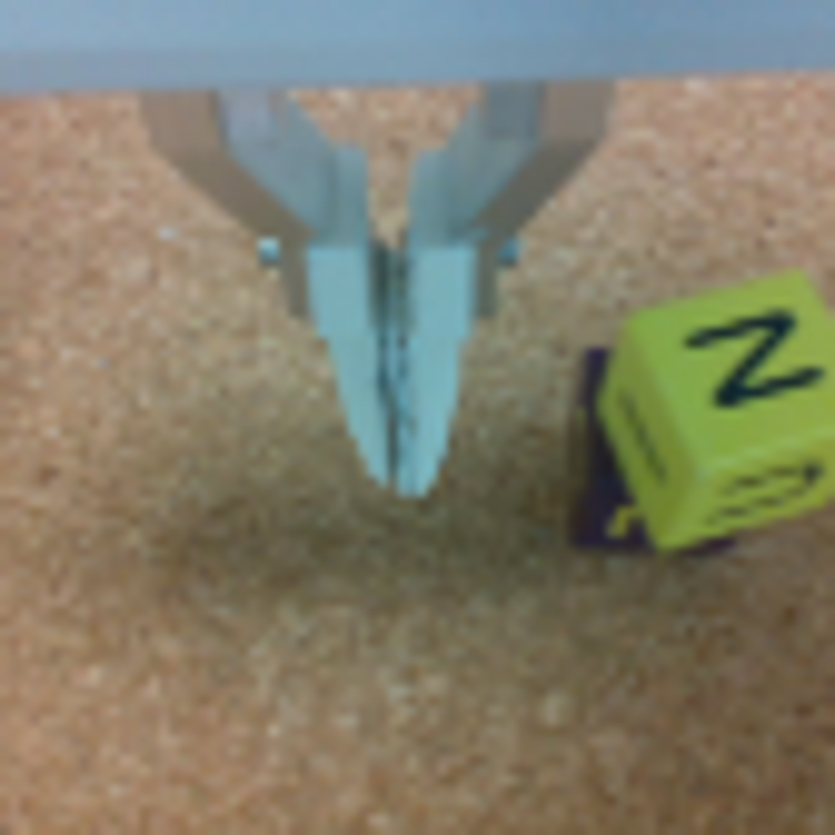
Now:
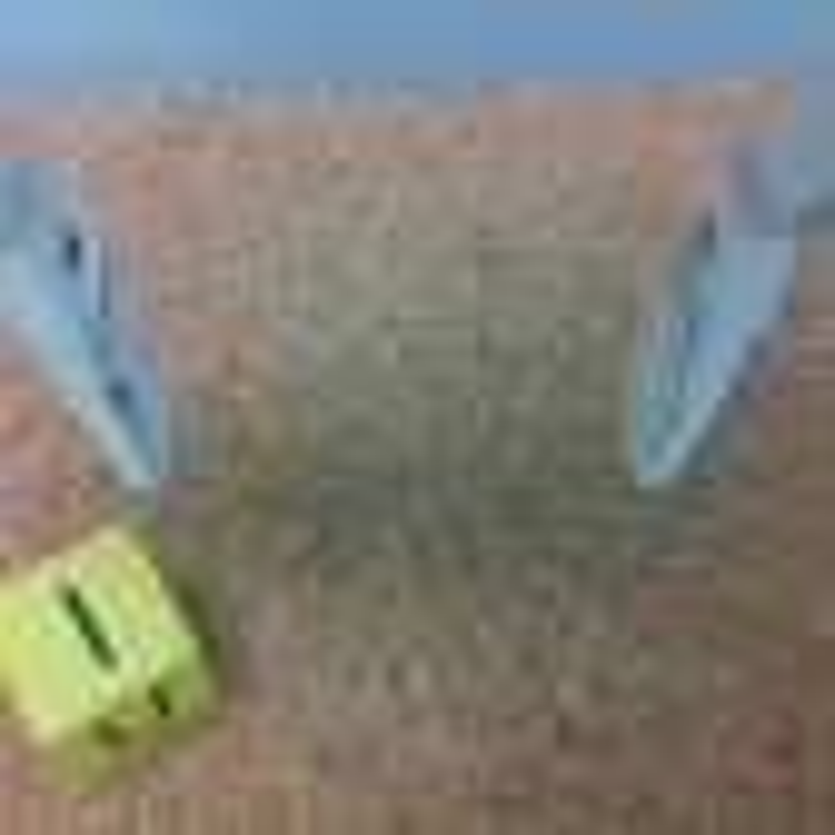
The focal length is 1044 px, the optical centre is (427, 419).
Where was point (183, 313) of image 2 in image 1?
out of view
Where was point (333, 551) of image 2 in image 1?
out of view
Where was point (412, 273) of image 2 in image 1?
out of view
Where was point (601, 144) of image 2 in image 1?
out of view
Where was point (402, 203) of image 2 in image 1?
out of view
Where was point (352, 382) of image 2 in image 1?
out of view
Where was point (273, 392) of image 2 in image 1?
out of view
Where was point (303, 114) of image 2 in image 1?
out of view
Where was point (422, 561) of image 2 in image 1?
out of view
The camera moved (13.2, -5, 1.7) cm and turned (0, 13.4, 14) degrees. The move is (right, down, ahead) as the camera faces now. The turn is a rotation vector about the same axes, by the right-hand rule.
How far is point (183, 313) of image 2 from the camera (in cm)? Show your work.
Match in image 1: out of view, so can't triangulate
Estimated depth: about 28.4 cm
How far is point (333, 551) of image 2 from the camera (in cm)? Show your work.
Match in image 1: out of view, so can't triangulate
Estimated depth: about 25.0 cm
